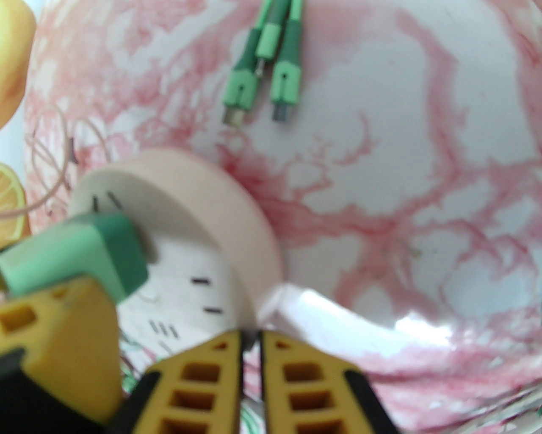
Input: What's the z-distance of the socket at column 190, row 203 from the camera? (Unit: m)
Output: Roughly 0.081 m.
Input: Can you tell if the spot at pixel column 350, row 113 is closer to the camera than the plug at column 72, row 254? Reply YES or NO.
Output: NO.
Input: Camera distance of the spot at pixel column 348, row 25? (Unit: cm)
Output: Roughly 7.6 cm.
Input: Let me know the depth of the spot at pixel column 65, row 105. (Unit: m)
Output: Roughly 0.192 m.
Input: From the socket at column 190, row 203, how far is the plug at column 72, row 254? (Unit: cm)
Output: Roughly 3.8 cm.
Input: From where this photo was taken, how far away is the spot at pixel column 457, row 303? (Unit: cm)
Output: Roughly 7.5 cm.
